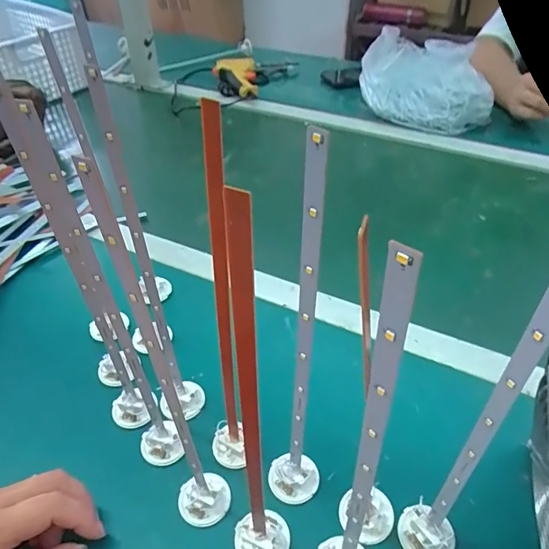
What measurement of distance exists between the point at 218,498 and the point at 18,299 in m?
0.33

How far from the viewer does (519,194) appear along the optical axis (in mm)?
667

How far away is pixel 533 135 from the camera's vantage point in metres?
0.82

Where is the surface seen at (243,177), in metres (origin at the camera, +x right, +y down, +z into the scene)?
(-0.051, -0.159, 0.778)

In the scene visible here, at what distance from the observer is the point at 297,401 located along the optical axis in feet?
0.99

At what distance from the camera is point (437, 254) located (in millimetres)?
595

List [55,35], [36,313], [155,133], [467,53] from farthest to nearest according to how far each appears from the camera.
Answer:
[155,133]
[55,35]
[467,53]
[36,313]

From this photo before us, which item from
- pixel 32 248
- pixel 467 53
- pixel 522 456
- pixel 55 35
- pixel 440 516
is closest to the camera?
pixel 440 516

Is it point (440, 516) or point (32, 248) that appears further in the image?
point (32, 248)

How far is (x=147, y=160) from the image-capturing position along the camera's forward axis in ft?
3.21

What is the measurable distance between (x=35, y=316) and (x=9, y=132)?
339 mm

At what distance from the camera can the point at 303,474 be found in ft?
1.18

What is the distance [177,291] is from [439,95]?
54.4 cm

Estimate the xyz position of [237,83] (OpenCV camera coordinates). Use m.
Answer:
(-0.071, -0.365, 0.905)

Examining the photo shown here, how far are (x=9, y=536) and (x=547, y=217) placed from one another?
0.67 m

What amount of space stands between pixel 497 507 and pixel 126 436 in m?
0.30

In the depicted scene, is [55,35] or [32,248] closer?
[32,248]

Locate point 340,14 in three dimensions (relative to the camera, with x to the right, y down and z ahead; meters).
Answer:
(0.335, -1.318, 2.395)

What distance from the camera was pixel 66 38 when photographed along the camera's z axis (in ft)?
2.82

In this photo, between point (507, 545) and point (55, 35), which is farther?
point (55, 35)

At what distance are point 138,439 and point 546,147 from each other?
2.632 ft

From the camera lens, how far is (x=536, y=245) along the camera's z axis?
0.60 m

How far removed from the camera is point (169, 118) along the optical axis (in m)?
0.96
